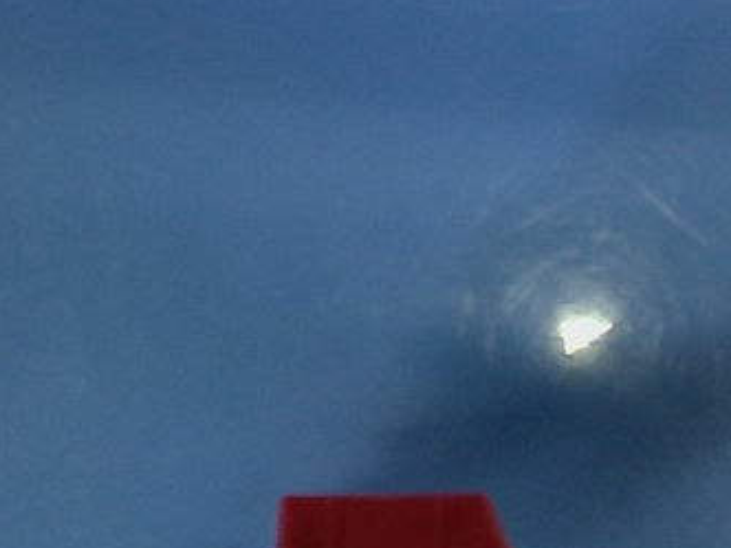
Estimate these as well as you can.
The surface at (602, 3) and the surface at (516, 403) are 3 inches apart.
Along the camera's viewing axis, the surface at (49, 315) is 6 inches out.
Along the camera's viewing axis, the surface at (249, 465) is 7 inches out.
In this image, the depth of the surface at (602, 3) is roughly 6 inches.
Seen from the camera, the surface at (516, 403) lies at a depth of 7 inches.
